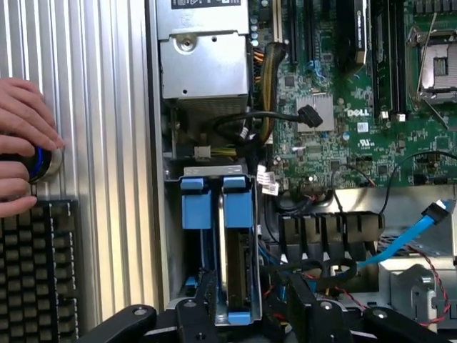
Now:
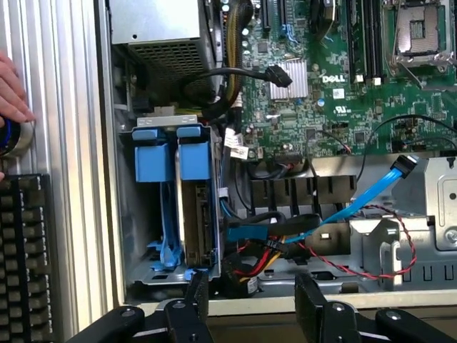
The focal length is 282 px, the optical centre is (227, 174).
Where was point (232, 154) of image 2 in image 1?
[263, 191]
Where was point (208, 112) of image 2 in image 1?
[242, 151]
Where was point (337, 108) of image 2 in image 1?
[361, 141]
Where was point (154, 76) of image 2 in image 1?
[193, 117]
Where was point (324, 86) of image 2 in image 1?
[349, 120]
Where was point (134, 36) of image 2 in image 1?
[184, 91]
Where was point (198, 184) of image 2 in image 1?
[241, 230]
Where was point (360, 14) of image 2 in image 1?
[387, 53]
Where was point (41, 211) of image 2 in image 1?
[70, 236]
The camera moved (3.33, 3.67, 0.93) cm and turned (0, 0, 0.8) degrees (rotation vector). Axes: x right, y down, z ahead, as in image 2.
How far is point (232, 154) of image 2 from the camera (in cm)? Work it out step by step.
In image 1: (263, 191)
Lens distortion: small
With the camera's turn undone = (263, 191) rotated by (0, 0, -0.8) degrees = (263, 190)
Parallax in y = 190 - 154 = 36 px
Pixels from centre = 190 - 174 = 16 px
Depth = (focal length · move down - pixels from centre · move ahead) / parallax = (282 · 3.67 - 16 · 0.93) / 36 = (1034.94 - 14.88) / 36 = 1020.06 / 36 = 28.3 cm
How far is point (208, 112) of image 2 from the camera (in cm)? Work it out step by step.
In image 1: (242, 151)
Lens distortion: small
With the camera's turn undone = (242, 151) rotated by (0, 0, -0.8) degrees = (242, 151)
Parallax in y = 151 - 112 = 39 px
Pixels from centre = 151 - 174 = -23 px
Depth = (focal length · move down - pixels from centre · move ahead) / parallax = (282 · 3.67 - (-23) · 0.93) / 39 = (1034.94 - (-21.39)) / 39 = 1056.33 / 39 = 27.1 cm
